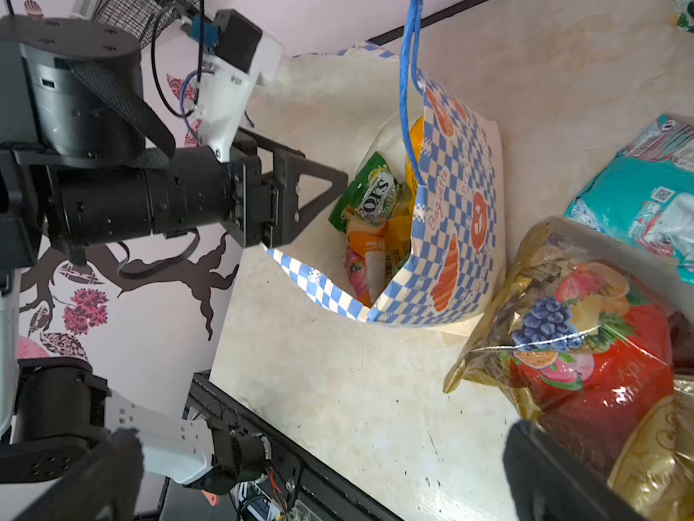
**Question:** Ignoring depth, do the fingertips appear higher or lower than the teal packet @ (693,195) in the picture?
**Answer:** lower

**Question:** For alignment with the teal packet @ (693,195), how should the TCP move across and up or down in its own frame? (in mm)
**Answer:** right: 320 mm and down: 32 mm

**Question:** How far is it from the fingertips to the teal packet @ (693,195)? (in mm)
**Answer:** ~405 mm

